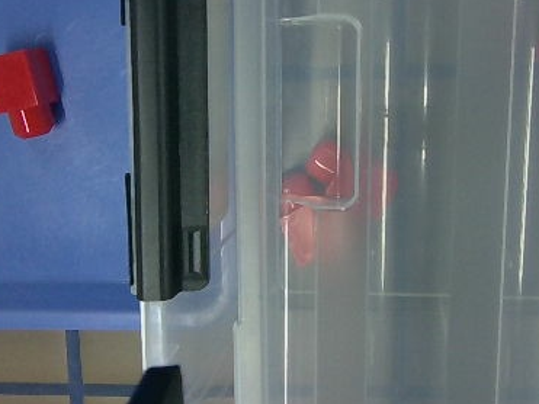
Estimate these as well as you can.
Relative to the bar, is a rightward gripper move in the camera view a move toward or away from it?
Options: toward | away from
away from
With the origin at the red block at [18, 92] and x increasing to the left in the image, is the bar's x coordinate negative or positive?
Options: negative | positive
negative
Relative to the red block at [18, 92], is a leftward gripper move in the camera view a move toward or away from it?
Options: away from | toward
toward
If the red block at [18, 92] is ranked as more distant from the camera than the bar, is that ranking correct or wrong?
Options: wrong | correct
correct
A robot ignoring depth compares the image sizes of the bar and the red block at [18, 92]. Would it underestimate or overestimate the true size of the red block at [18, 92] relative to the bar?
Options: underestimate | overestimate
underestimate
